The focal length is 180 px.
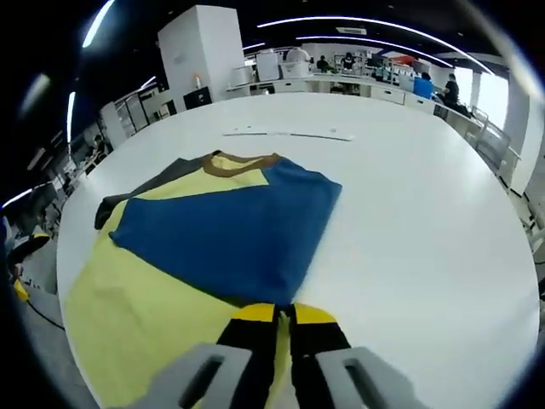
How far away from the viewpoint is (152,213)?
0.205m

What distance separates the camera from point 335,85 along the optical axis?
11.426 feet

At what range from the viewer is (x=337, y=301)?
120 millimetres

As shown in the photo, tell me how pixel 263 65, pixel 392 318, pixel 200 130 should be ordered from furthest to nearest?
pixel 263 65
pixel 200 130
pixel 392 318

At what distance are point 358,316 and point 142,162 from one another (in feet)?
2.036

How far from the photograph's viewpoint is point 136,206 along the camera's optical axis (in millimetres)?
221

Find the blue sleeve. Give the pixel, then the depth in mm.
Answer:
[230,230], 171 mm

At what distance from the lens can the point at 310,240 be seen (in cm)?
15.4

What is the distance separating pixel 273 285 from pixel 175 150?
0.451 meters

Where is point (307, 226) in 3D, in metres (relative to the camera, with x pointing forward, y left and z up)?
(0.164, -0.025, -0.006)

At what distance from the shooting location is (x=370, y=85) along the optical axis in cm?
141.5

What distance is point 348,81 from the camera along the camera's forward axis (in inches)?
60.39

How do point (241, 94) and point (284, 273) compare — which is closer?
point (284, 273)

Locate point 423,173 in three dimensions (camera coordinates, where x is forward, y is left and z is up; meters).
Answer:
(0.213, -0.226, 0.074)

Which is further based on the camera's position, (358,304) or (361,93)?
(361,93)

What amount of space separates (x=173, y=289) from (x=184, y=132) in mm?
584

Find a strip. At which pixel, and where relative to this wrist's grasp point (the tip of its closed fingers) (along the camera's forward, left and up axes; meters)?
(285, 133), offset (0.214, 0.002, 0.234)

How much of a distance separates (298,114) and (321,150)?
9.63 inches

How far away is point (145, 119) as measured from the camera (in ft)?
12.585
